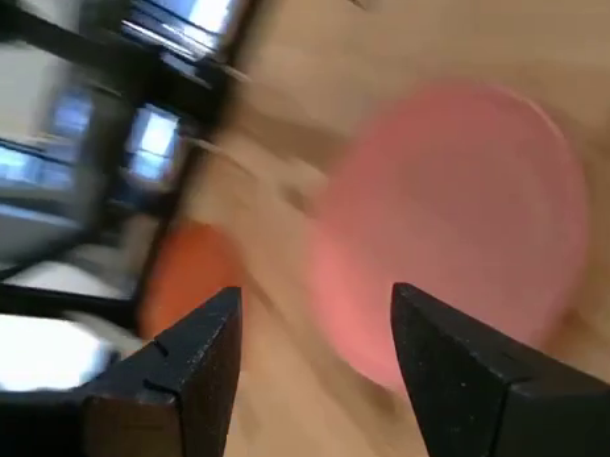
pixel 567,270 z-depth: 0.230 metres
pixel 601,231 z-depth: 0.222 metres
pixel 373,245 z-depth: 0.338 metres
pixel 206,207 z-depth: 0.586 metres
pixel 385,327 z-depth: 0.312 metres
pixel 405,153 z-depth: 0.333 metres
